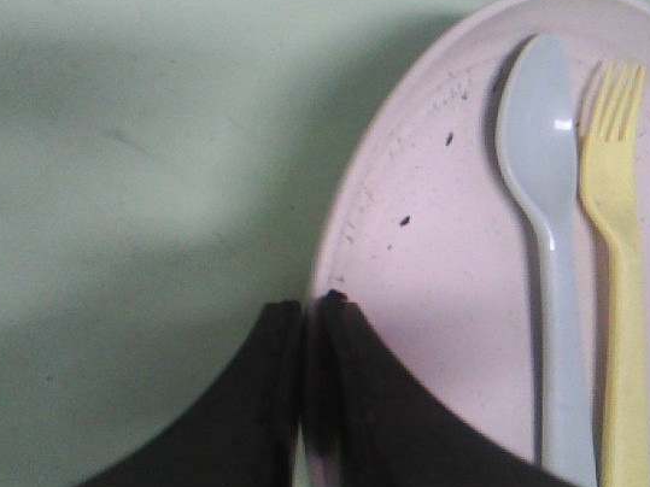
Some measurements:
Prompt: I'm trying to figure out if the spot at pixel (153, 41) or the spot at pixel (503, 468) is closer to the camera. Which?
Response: the spot at pixel (503, 468)

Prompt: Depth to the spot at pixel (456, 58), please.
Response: 17.5 centimetres

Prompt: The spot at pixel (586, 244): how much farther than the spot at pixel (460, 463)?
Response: 14.3 centimetres

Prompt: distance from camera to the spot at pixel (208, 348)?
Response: 16.2 centimetres

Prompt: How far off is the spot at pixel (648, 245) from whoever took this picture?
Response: 22.3 centimetres

